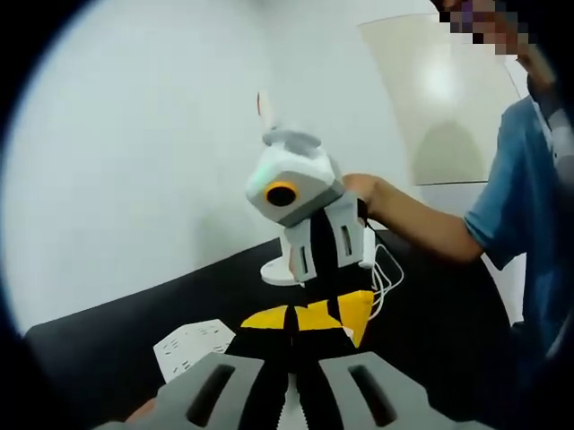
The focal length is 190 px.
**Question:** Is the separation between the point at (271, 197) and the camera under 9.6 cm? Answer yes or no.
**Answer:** no

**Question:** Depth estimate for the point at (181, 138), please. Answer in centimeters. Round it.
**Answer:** 48 cm

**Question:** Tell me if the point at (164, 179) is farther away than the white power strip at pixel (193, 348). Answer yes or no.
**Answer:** yes

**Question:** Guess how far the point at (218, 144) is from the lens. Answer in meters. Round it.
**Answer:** 0.59 m

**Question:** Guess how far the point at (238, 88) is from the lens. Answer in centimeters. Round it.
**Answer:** 64 cm

